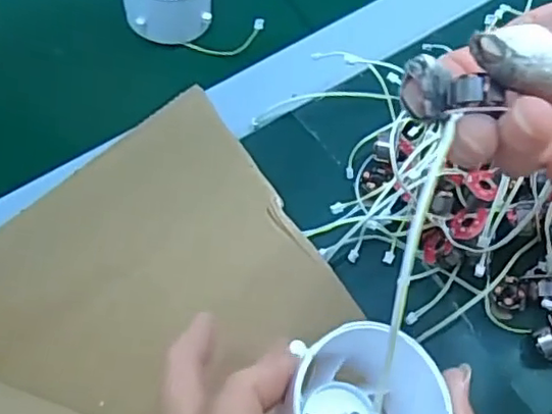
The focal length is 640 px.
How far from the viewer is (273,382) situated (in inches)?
6.54

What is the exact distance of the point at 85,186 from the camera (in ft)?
0.96

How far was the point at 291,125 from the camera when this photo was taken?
35.7 centimetres

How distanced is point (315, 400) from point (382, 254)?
0.12m

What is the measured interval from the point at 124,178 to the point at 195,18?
0.14 m

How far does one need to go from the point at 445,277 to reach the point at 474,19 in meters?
0.18

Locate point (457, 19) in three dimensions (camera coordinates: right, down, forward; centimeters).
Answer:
(11.2, -11.6, 38.6)

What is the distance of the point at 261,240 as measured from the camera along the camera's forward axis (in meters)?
0.26

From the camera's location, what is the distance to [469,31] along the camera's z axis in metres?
0.39

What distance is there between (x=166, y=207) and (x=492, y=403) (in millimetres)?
169

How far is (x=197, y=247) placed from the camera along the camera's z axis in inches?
10.68

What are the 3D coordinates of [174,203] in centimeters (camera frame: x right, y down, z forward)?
(-4.2, -0.1, 28.0)

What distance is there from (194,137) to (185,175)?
17mm

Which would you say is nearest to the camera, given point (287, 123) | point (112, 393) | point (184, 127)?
point (112, 393)

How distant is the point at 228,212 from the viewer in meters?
0.27

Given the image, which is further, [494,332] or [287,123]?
[287,123]

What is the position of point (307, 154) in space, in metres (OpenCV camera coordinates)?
(0.018, -0.028, 0.349)

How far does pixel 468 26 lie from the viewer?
0.39 metres

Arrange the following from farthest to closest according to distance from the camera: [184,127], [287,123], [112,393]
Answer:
1. [287,123]
2. [184,127]
3. [112,393]

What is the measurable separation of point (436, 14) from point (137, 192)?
22.2cm

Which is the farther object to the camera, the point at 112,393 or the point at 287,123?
the point at 287,123

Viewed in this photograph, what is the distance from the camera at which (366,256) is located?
0.31 meters
